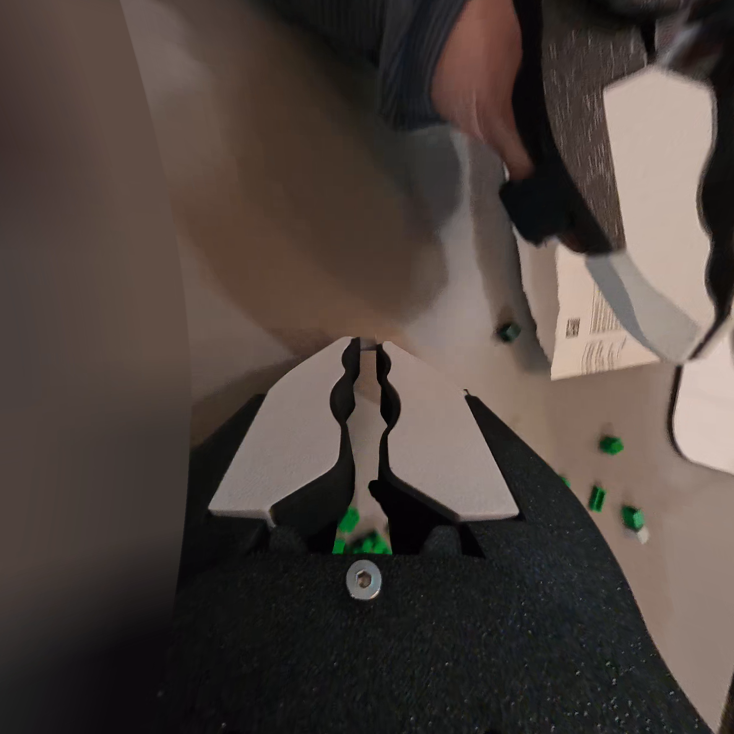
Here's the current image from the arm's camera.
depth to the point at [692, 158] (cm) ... 8.3
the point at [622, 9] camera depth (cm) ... 7.2
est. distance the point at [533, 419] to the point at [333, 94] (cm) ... 22.4
